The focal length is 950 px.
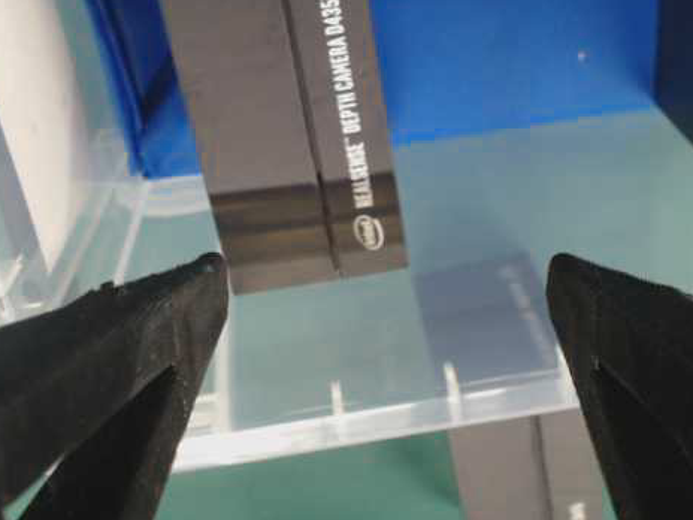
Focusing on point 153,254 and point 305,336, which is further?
point 153,254

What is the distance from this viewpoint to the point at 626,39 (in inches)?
13.63

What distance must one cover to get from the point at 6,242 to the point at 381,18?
0.543 ft

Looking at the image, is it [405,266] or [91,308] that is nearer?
[91,308]

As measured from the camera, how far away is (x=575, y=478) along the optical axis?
364mm

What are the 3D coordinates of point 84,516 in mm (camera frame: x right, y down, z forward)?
(-35, 34, 131)

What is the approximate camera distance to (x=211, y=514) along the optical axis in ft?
1.58

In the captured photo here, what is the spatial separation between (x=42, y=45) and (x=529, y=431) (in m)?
0.21

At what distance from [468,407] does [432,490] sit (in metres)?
0.25

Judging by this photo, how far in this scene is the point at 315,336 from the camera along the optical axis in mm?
276

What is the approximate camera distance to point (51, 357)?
112 mm

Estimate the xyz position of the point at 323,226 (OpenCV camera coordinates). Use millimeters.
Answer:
(-6, -10, 275)

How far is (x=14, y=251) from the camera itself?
0.23 m

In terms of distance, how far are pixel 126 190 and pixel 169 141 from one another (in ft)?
0.08

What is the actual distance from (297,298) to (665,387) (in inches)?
7.58

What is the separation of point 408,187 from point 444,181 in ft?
0.04

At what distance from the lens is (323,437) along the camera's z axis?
0.816 ft

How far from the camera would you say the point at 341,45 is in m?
0.25

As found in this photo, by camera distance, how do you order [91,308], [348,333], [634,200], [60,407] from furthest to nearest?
[634,200], [348,333], [91,308], [60,407]

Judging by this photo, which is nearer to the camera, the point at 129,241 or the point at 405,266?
the point at 405,266

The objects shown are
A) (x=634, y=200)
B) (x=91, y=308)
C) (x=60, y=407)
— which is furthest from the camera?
(x=634, y=200)

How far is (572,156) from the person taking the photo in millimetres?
355

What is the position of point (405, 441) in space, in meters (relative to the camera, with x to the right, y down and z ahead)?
(0.029, 0.088, 0.469)
